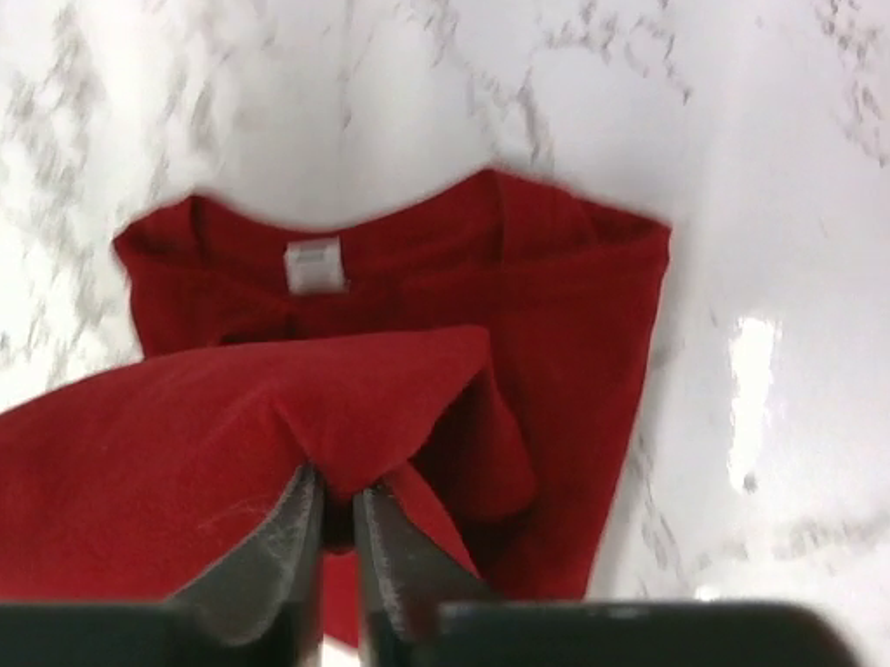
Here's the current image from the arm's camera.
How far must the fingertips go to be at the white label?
6.5 in

